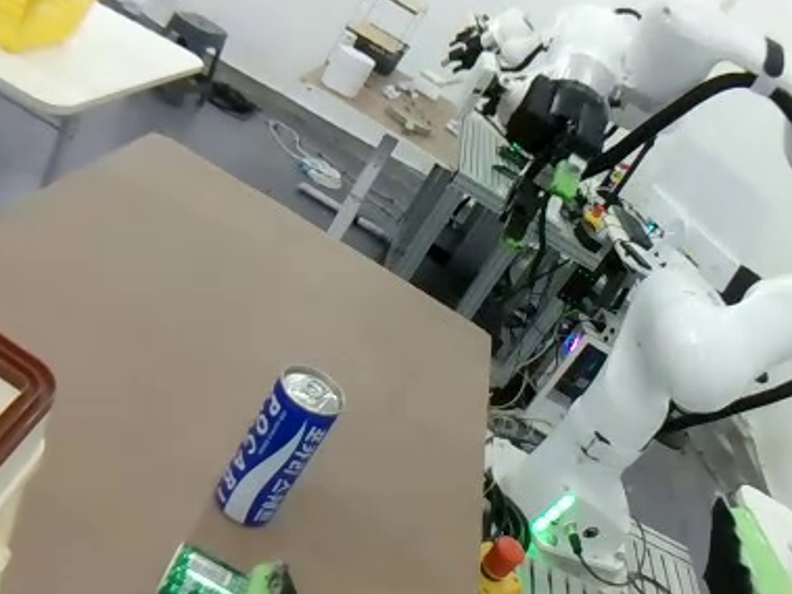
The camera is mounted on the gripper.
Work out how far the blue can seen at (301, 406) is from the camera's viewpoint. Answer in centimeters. ~51.6cm
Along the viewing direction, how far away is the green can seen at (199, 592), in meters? ~0.442m
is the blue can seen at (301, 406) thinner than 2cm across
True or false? False
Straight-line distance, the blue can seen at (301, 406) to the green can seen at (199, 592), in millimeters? ~146mm
